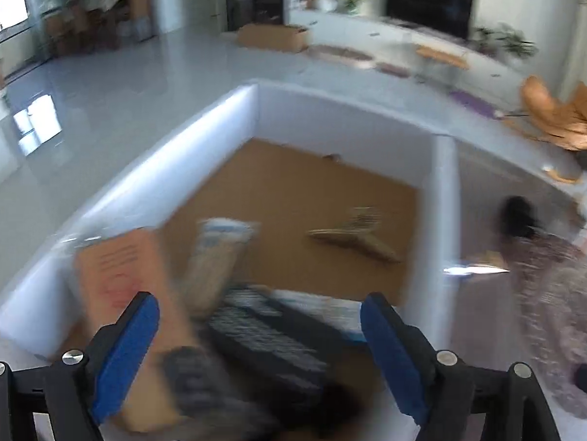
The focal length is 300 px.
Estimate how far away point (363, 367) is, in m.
0.23
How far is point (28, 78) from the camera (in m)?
2.94
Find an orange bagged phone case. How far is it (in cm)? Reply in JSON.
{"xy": [124, 283], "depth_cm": 21.3}
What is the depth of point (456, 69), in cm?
198.2
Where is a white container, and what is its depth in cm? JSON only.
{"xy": [255, 108], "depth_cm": 45.8}
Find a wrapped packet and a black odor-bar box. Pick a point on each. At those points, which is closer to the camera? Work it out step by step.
Wrapped packet: pixel (216, 259), depth ≈ 30.2 cm
Black odor-bar box: pixel (265, 341), depth ≈ 20.2 cm
Depths: 20.2 < 30.2
Answer: black odor-bar box
